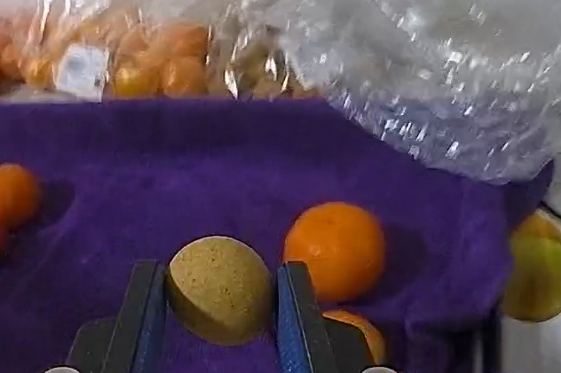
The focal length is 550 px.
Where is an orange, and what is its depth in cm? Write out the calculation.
Pixel: (340, 240)
Edge pixels: (304, 211), (371, 287)
Apparent span = √((371 − 304)² + (287 − 211)²) = 101 px
True span ≈ 4.2 cm
Distance from the camera = focal length × true span / apparent span = 550 × 4.2 / 101 = 22.9 cm
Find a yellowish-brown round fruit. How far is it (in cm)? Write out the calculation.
Pixel: (217, 280)
Edge pixels: (219, 237), (219, 344)
Apparent span = 344 − 237 = 107 px
True span ≈ 2.4 cm
Distance from the camera = focal length × true span / apparent span = 550 × 2.4 / 107 = 12.3 cm
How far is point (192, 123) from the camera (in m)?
0.315
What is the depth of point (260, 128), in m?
0.301
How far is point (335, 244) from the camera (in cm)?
21.1
